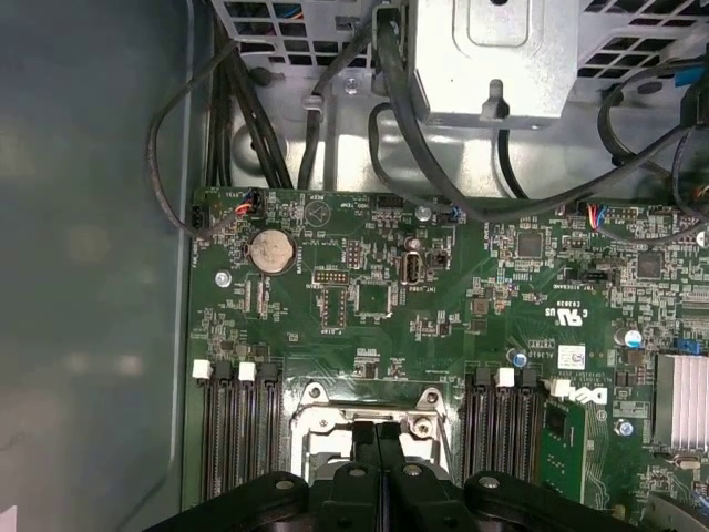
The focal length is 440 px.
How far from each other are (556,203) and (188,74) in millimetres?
180

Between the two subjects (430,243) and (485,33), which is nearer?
(485,33)

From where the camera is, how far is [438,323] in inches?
8.26

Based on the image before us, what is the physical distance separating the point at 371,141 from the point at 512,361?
0.13 metres

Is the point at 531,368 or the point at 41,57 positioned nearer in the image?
the point at 41,57

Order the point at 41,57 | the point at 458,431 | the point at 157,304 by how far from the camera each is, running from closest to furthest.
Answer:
the point at 41,57 → the point at 157,304 → the point at 458,431

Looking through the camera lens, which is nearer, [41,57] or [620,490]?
[41,57]

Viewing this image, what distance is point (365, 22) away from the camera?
17.7cm

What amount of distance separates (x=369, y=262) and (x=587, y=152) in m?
0.13

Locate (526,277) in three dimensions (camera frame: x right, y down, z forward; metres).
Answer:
(0.084, 0.003, 0.210)

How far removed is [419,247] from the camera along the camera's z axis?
201mm

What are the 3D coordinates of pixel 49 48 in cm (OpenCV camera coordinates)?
(-7.9, -5.8, 11.4)

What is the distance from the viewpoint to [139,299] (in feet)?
0.56

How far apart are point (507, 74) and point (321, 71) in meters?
0.12

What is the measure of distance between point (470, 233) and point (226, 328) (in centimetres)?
12.5

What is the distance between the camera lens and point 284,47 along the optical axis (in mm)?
199

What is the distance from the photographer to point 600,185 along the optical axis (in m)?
0.20

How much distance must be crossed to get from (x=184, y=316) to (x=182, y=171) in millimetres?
68

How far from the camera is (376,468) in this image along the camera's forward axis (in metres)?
0.11

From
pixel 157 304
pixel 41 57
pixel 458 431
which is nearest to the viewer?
pixel 41 57

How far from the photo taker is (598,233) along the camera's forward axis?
0.21 metres

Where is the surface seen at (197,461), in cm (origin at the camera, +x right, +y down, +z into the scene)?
(-7.4, 9.1, 20.9)

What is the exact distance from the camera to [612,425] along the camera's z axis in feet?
0.69
